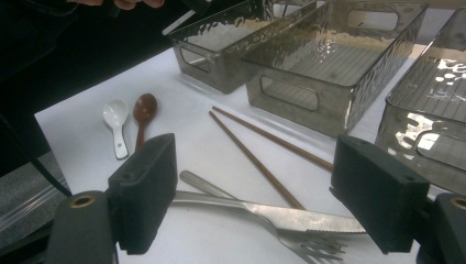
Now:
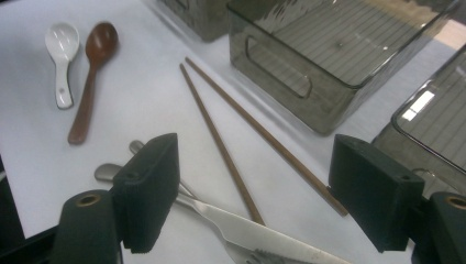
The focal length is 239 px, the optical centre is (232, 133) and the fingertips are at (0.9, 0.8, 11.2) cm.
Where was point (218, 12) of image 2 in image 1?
[233, 70]
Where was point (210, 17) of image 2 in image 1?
[227, 74]
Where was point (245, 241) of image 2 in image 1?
[295, 225]
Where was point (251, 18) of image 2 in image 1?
[261, 62]
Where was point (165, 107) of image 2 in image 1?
[203, 143]
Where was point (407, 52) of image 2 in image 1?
[386, 65]
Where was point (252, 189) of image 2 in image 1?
[290, 189]
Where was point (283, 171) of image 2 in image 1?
[313, 171]
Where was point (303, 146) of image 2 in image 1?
[326, 151]
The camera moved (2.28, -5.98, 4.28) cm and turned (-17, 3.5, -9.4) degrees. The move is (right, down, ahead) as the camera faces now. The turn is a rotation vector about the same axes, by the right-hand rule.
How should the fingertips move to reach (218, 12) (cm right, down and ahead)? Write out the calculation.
In image 1: (233, 70)
Lens distortion: small
With the camera's turn undone = (233, 70) rotated by (17, -3.5, 9.4) degrees = (236, -15)
Shift in y = -15 - 12 = -27 px
Pixels from centre = -15 - 133 = -148 px
Depth = (focal length × move down - pixels from centre × move ahead) / shift = (239 × (-5.98) - (-148) × 4.28) / (-27) = (-1429.22 - (-633.44)) / (-27) = -795.78 / (-27) = 29.5 cm
Right of the camera = (x - centre x) × depth / focal length = (218 - 232) × 29.5 / 239 = -1.7 cm
Down from the camera = (y - centre y) × depth / focal length = (12 - 133) × 29.5 / 239 = -14.9 cm
Offset = (right, down, depth) - fingertips = (-1.7, -14.9, 29.5) - (0.9, 0.8, 11.2) = (-2.6, -15.7, 18.3) cm
Would the fingertips close on that exact spot? no
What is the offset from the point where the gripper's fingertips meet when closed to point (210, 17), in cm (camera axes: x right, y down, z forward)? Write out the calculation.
In image 1: (227, 74)
Lens distortion: small
With the camera's turn undone = (227, 74) rotated by (17, -3.5, 9.4) degrees = (228, -11)
Shift in y = -11 - 17 = -28 px
Pixels from centre = -11 - 133 = -144 px
Depth = (focal length × move down - pixels from centre × move ahead) / shift = (239 × (-5.98) - (-144) × 4.28) / (-28) = (-1429.22 - (-616.32)) / (-28) = -812.9 / (-28) = 29.0 cm
Right of the camera = (x - centre x) × depth / focal length = (210 - 232) × 29.0 / 239 = -2.7 cm
Down from the camera = (y - centre y) × depth / focal length = (17 - 133) × 29.0 / 239 = -14.1 cm
Offset = (right, down, depth) - fingertips = (-2.7, -14.1, 29.0) - (0.9, 0.8, 11.2) = (-3.6, -14.9, 17.8) cm
Would the fingertips close on that exact spot? no
